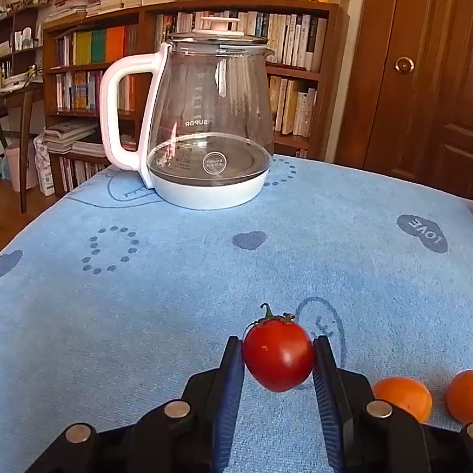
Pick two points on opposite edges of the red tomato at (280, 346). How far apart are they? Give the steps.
True span ≈ 2.7 cm
Edge pixels: (261, 385), (294, 320)
Span in the image = sqrt((294 - 261)^2 + (385 - 320)^2) = 73 px
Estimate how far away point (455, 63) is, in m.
0.983
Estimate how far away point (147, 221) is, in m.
0.314
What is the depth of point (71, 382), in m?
0.170
